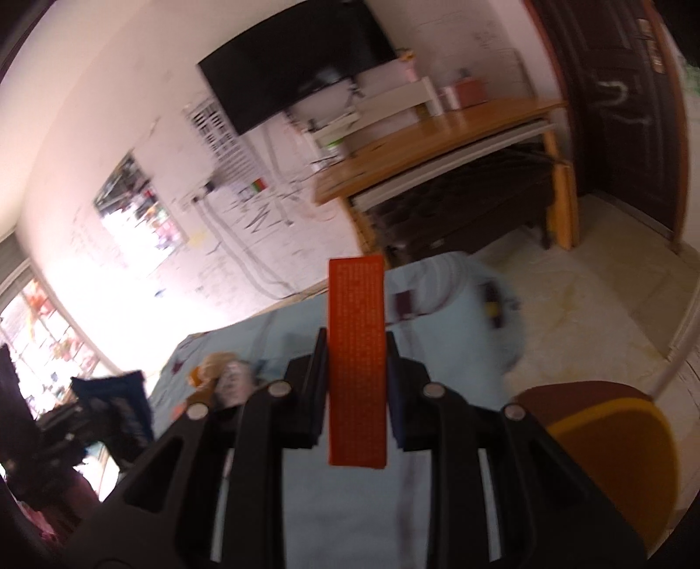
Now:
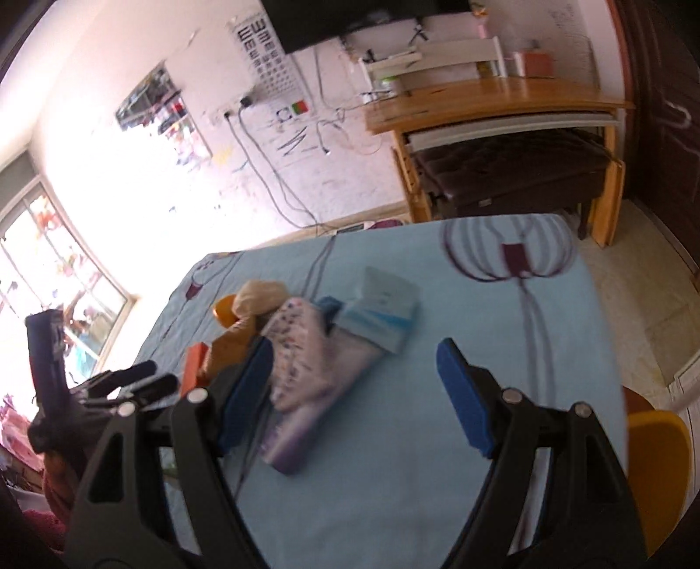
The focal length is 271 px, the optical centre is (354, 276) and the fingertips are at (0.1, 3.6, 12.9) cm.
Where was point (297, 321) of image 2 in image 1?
[236, 378]
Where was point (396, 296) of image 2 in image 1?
[303, 352]
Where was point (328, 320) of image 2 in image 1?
[255, 375]
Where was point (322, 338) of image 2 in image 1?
[252, 388]
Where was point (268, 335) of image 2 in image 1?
[220, 390]
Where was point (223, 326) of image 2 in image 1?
[198, 390]
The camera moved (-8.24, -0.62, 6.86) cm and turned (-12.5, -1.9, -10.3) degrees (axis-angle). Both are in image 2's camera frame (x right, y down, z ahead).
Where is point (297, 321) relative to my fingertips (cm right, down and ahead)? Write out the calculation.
Match in image 1: (236, 378)
Lens distortion: too large to triangulate
Depth: about 18.8 cm
Right of the camera: about -4.1 cm
Down from the camera: about 3.2 cm
Offset = (right, down, depth) - fingertips = (-4.1, 3.2, 18.8) - (0.1, 3.6, 12.9) = (-4.2, -0.4, 5.9) cm
Would the fingertips close on that exact spot? no
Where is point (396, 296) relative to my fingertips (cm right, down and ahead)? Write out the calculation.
Match in image 1: (303, 352)
Lens distortion: small
With the camera's turn undone = (303, 352) rotated by (12.5, 1.9, 10.3) degrees = (307, 282)
Disparity in x = 307 - 396 = -89 px
Pixels from centre = 307 - 354 = -47 px
Depth = (focal length * move right - pixels from centre * move ahead) / disparity = (271 * (-8.24) - (-47) * 6.86) / (-89) = (-2233.04 - (-322.42)) / (-89) = -1910.62 / (-89) = 21.5 cm
Right of the camera = (x - centre x) * depth / focal length = (396 - 354) * 21.5 / 271 = 3.3 cm
Down from the camera = (y - centre y) * depth / focal length = (296 - 276) * 21.5 / 271 = 1.6 cm
Offset = (right, down, depth) - fingertips = (3.3, 1.6, 21.5) - (0.1, 3.6, 12.9) = (3.2, -2.0, 8.6) cm
Would the fingertips close on that exact spot? no
